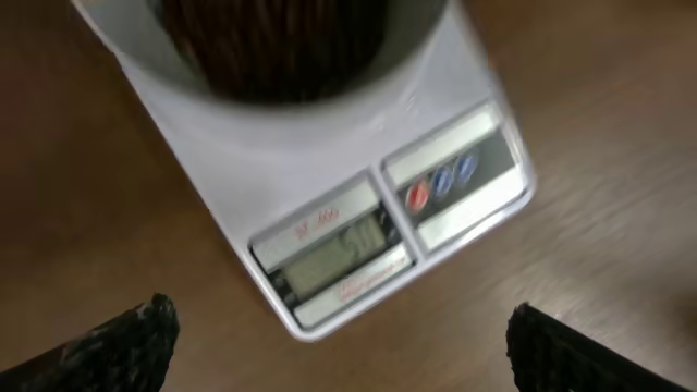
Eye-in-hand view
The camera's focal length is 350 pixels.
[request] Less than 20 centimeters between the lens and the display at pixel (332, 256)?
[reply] yep
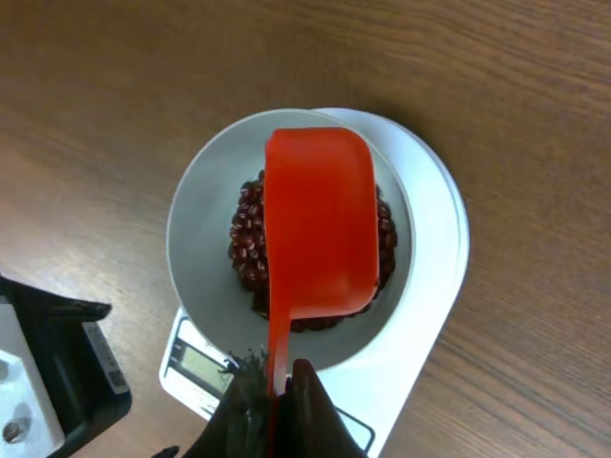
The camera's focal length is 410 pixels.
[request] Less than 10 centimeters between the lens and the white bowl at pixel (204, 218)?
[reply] nope
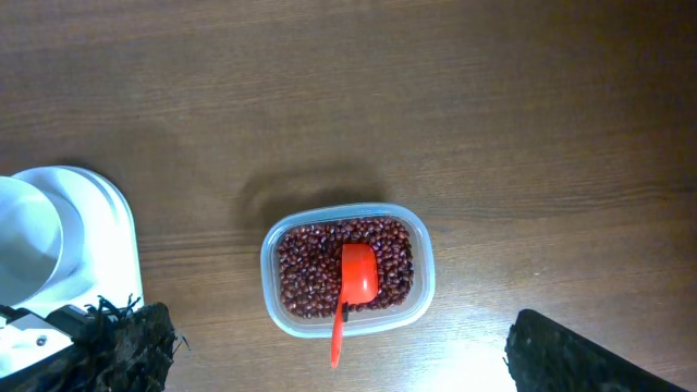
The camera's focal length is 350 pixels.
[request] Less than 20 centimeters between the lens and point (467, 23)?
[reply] nope
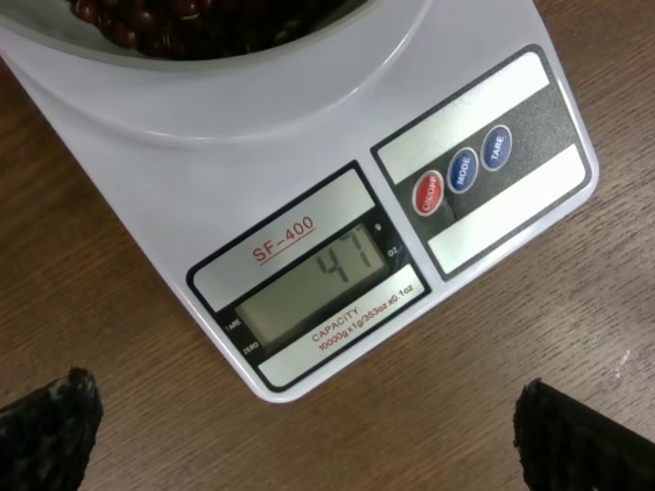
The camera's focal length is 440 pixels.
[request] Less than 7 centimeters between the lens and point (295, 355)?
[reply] nope
